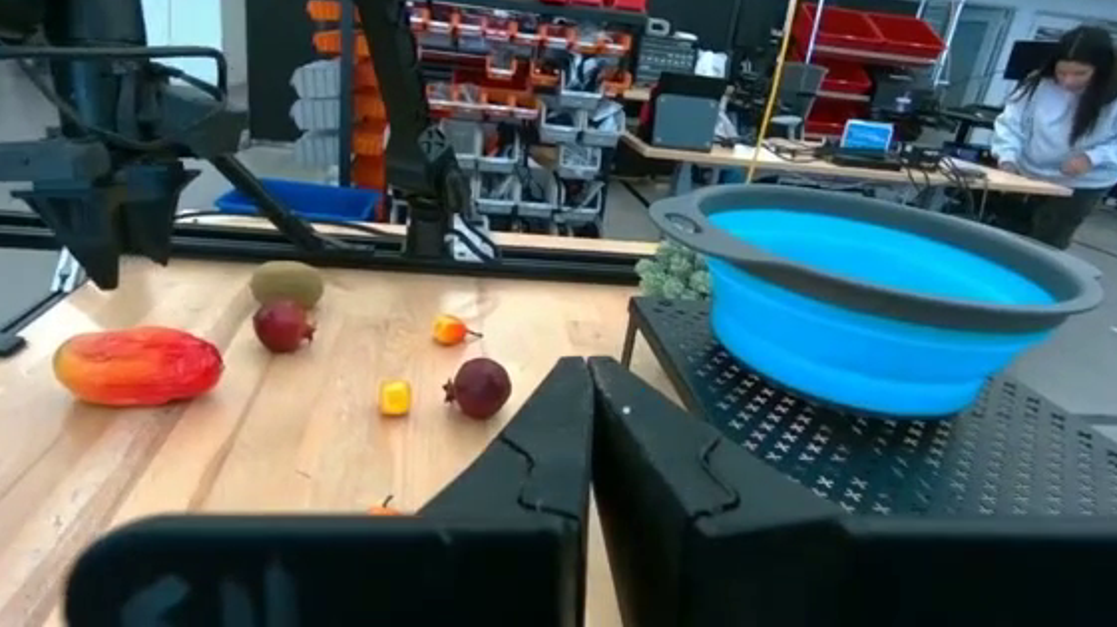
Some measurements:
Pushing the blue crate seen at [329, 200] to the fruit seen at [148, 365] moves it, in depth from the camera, closer
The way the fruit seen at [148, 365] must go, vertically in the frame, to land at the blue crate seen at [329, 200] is up.
